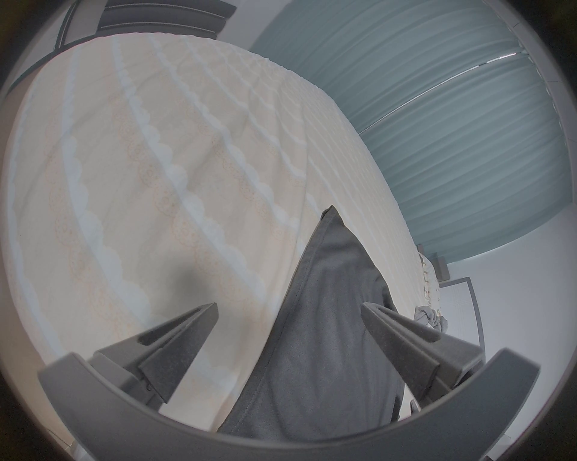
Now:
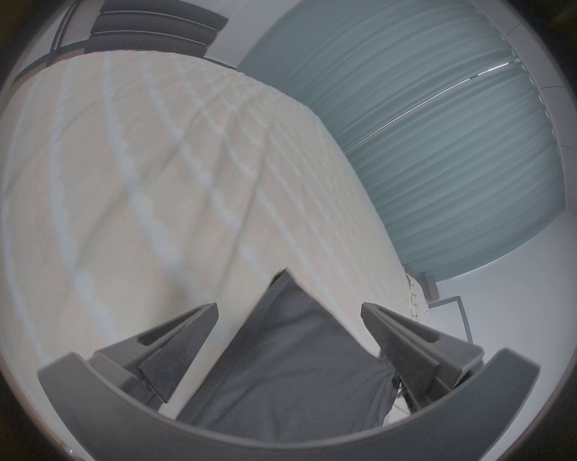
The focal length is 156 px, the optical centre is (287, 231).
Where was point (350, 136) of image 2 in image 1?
[363, 118]
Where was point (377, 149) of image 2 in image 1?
[390, 131]
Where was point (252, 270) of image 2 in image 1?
[315, 212]
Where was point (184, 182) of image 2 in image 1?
[260, 141]
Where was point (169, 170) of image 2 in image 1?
[247, 131]
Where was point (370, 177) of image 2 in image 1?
[384, 158]
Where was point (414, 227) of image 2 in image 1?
[426, 207]
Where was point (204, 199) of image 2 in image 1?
[276, 156]
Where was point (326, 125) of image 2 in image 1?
[339, 107]
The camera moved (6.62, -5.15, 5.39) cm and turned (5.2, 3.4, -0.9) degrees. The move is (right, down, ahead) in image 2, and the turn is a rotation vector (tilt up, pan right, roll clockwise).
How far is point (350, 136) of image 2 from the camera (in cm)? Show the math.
In image 1: (363, 118)
Lens distortion: too large to triangulate
Depth by eye ≈ 117.4 cm
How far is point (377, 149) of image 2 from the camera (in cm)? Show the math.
In image 1: (390, 131)
Lens distortion: too large to triangulate
Depth by eye ≈ 112.1 cm
